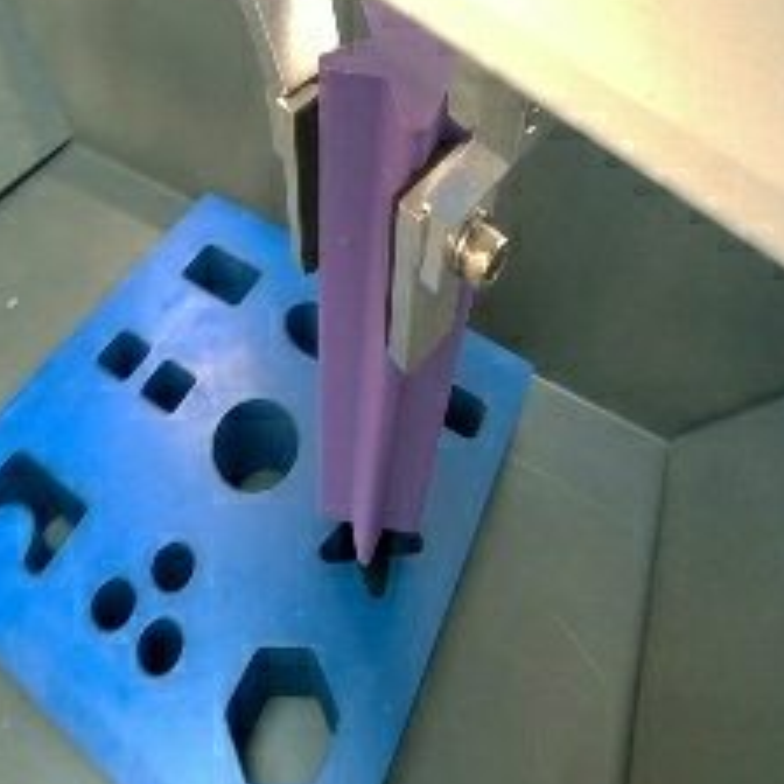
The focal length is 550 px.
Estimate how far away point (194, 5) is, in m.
0.371
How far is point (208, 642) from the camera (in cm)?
22.3
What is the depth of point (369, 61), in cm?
12.3
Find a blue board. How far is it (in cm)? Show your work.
Location: (141, 540)
Endpoints: (3, 413), (432, 644)
Size in the image = √((432 - 3)² + (644 - 413)²) = 487 px
Actual size ≈ 22.7 cm
Depth = focal length · actual size / size in the image = 550 · 22.7 / 487 = 25.6 cm
